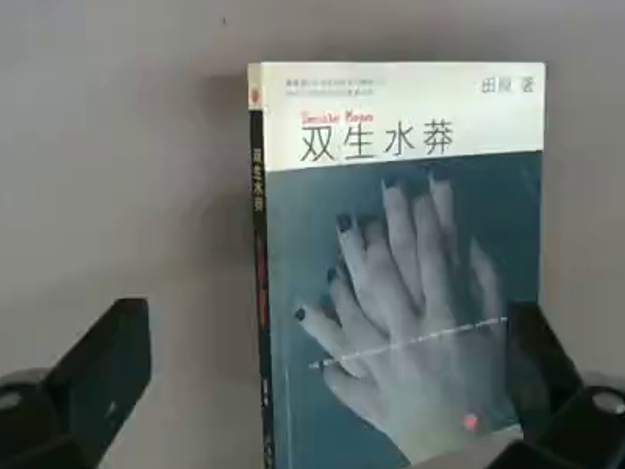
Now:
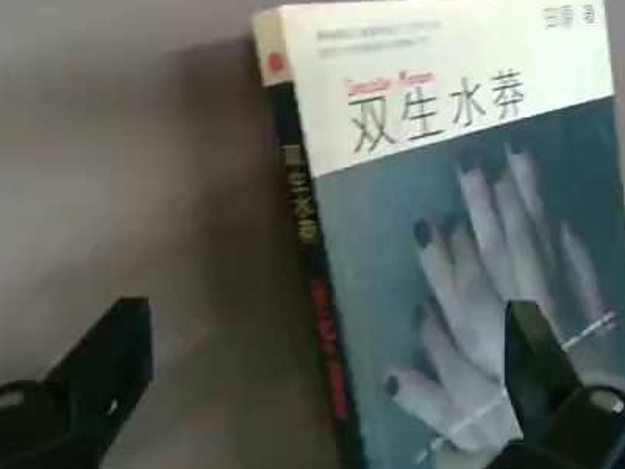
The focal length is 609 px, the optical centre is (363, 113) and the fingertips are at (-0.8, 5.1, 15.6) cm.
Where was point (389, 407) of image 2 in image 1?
[295, 327]
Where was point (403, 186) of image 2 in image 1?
[335, 189]
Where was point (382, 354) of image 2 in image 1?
[297, 292]
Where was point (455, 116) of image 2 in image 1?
[387, 147]
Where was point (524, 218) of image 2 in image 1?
[436, 228]
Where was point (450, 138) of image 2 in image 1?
[380, 161]
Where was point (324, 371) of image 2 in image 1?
[258, 294]
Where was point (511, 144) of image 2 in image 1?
[434, 174]
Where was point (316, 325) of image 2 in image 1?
[257, 265]
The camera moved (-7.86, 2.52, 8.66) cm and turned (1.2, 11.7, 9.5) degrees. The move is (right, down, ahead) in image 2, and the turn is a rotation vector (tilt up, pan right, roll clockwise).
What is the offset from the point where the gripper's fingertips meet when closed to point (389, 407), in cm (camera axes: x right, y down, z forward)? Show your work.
In image 1: (295, 327)
Lens distortion: small
Without the rotation = (295, 327) rotated by (-1.2, -11.7, -9.5) degrees = (204, 369)
Parallax in x = 204 - 389 = -185 px
Pixels from centre = 204 - 363 = -159 px
Depth = (focal length * move right - pixels from centre * move ahead) / parallax = (609 * (-7.86) - (-159) * 8.66) / (-185) = (-4786.74 - (-1376.94)) / (-185) = -3409.8 / (-185) = 18.4 cm
Right of the camera = (x - centre x) * depth / focal length = (389 - 363) * 18.4 / 609 = 0.8 cm
Down from the camera = (y - centre y) * depth / focal length = (407 - 113) * 18.4 / 609 = 8.9 cm
Offset = (right, down, depth) - fingertips = (0.8, 8.9, 18.4) - (-0.8, 5.1, 15.6) = (1.6, 3.8, 2.8) cm
Would closing now pinch that exact spot? no
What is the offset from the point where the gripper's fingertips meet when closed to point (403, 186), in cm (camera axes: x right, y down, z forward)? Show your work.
In image 1: (335, 189)
Lens distortion: small
Without the rotation = (335, 189) rotated by (-1.2, -11.7, -9.5) degrees = (222, 219)
Parallax in x = 222 - 403 = -181 px
Pixels from centre = 222 - 363 = -141 px
Depth = (focal length * move right - pixels from centre * move ahead) / parallax = (609 * (-7.86) - (-141) * 8.66) / (-181) = (-4786.74 - (-1221.06)) / (-181) = -3565.68 / (-181) = 19.7 cm
Right of the camera = (x - centre x) * depth / focal length = (403 - 363) * 19.7 / 609 = 1.3 cm
Down from the camera = (y - centre y) * depth / focal length = (186 - 113) * 19.7 / 609 = 2.4 cm
Offset = (right, down, depth) - fingertips = (1.3, 2.4, 19.7) - (-0.8, 5.1, 15.6) = (2.1, -2.7, 4.1) cm
Would closing now pinch that exact spot? no
